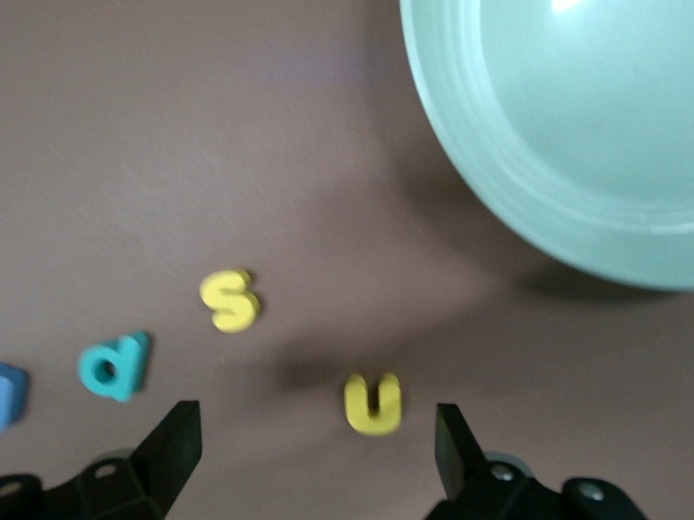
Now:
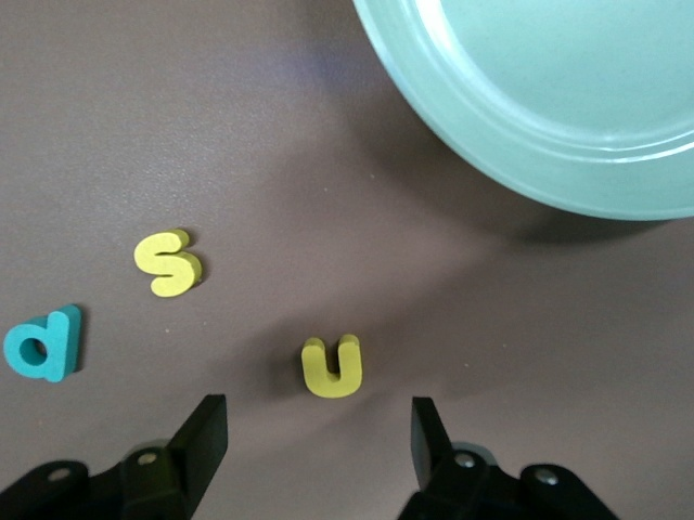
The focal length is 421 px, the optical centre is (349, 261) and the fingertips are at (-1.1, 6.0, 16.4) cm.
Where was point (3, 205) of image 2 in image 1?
[90, 238]
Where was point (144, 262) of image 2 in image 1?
[209, 297]
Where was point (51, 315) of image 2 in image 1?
[122, 340]
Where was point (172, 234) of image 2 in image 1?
[236, 274]
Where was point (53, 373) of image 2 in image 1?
[120, 393]
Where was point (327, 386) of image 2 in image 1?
[368, 423]
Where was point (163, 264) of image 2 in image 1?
[225, 300]
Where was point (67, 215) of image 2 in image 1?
[144, 250]
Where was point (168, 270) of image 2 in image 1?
[229, 305]
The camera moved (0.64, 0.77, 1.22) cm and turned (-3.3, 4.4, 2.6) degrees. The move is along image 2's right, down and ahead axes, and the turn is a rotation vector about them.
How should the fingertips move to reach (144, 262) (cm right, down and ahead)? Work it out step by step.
In image 1: (209, 297)
Lens distortion: small
With the camera's turn undone = (209, 297) rotated by (3.3, -4.4, -2.6) degrees = (174, 281)
Shift in x = 174 − 144 = 30 px
Pixels from centre = 174 − 349 = -175 px
Depth = (focal length × move right − pixels from centre × move ahead) ÷ shift = (421 × 0.64 − (-175) × 1.22) ÷ 30 = (269.44 − (-213.5)) ÷ 30 = 482.94 ÷ 30 = 16.1 cm
Right of the camera = (x − centre x) × depth ÷ focal length = (144 − 349) × 16.1 ÷ 421 = -7.8 cm
Down from the camera = (y − centre y) × depth ÷ focal length = (262 − 261) × 16.1 ÷ 421 = 0.0 cm
From the fingertips = (right, down, depth) − fingertips = (-7.8, 0.0, 16.1) − (-1.1, 6.0, 16.4) = (-6.7, -6.0, -0.3) cm
Between the fingers? no
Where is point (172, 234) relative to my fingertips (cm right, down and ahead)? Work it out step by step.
In image 1: (236, 274)
Lens distortion: small
With the camera's turn undone = (236, 274) rotated by (3.3, -4.4, -2.6) degrees = (201, 256)
Shift in x = 201 − 172 = 29 px
Pixels from centre = 201 − 349 = -148 px
Depth = (focal length × move right − pixels from centre × move ahead) ÷ shift = (421 × 0.64 − (-148) × 1.22) ÷ 29 = (269.44 − (-180.56)) ÷ 29 = 450 ÷ 29 = 15.5 cm
Right of the camera = (x − centre x) × depth ÷ focal length = (172 − 349) × 15.5 ÷ 421 = -6.5 cm
Down from the camera = (y − centre y) × depth ÷ focal length = (234 − 261) × 15.5 ÷ 421 = -1.0 cm
From the fingertips = (right, down, depth) − fingertips = (-6.5, -1.0, 15.5) − (-1.1, 6.0, 16.4) = (-5.4, -7.0, -0.9) cm
Between the fingers? no
